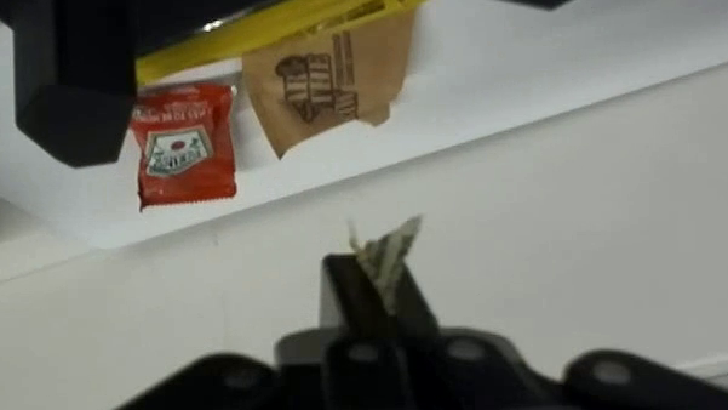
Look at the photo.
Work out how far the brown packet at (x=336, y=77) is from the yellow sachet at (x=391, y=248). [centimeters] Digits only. 10.6
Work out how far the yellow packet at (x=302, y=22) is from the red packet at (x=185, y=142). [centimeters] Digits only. 6.2
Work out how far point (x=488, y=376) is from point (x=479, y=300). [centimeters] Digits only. 20.3
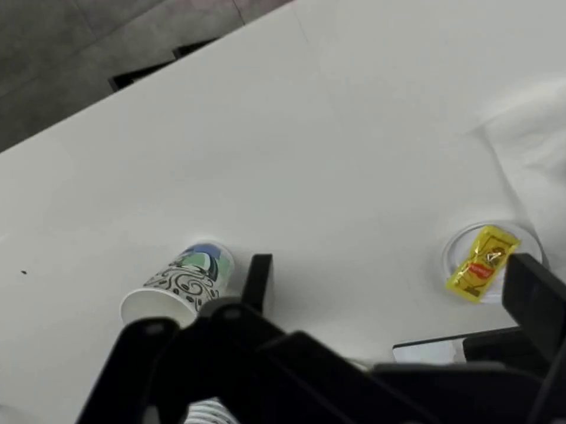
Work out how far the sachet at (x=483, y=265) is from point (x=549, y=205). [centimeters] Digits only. 8.1
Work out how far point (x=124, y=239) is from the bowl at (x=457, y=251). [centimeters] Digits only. 38.2
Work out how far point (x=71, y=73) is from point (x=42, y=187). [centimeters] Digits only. 110.2
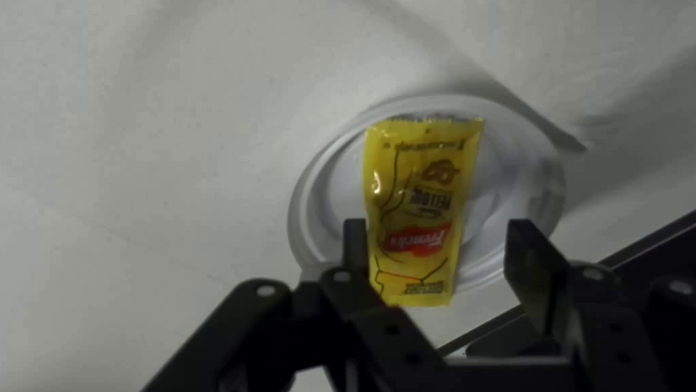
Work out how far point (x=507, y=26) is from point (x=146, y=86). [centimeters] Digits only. 10.3
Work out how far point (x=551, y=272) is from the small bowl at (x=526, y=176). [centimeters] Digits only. 5.5
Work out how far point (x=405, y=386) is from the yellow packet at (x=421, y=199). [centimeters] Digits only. 9.4
